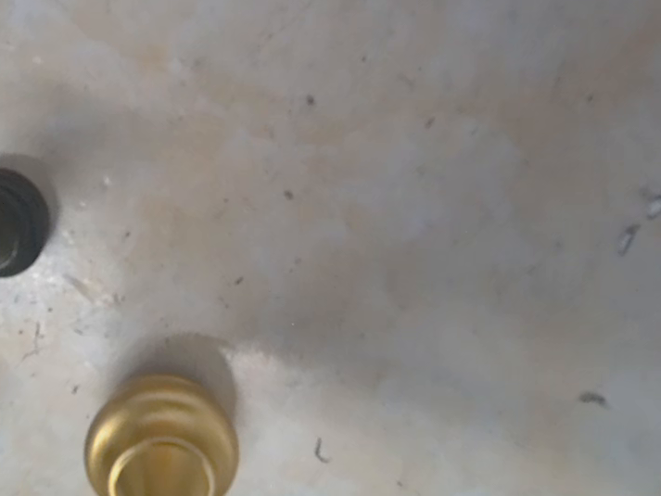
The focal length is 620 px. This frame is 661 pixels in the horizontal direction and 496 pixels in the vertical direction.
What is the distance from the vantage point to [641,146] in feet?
0.405

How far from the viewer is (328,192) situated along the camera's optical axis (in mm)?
118

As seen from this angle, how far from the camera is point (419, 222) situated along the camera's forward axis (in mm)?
122

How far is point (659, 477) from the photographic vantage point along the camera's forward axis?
0.496 feet

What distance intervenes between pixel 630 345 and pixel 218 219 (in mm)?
81

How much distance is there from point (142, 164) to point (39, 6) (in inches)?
1.26

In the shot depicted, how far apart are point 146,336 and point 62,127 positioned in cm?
4.2

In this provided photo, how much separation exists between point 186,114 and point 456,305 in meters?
0.061

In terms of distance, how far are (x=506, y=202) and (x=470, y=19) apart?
0.104 ft

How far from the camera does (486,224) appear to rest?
0.409ft

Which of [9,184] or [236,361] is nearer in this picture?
[9,184]

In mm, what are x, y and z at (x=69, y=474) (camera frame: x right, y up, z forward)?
(-57, -47, 132)

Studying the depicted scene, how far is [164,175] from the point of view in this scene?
0.365 ft

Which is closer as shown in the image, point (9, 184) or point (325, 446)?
point (9, 184)

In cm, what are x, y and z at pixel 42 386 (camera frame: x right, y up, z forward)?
(-6.0, -2.7, 12.4)

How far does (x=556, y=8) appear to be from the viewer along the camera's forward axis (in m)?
0.112

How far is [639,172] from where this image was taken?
0.125 meters

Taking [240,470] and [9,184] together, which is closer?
[9,184]

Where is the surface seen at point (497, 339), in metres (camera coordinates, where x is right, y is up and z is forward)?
(0.030, -0.016, 0.134)

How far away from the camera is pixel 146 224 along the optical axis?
0.375 ft

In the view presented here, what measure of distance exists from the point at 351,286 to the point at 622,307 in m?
0.049
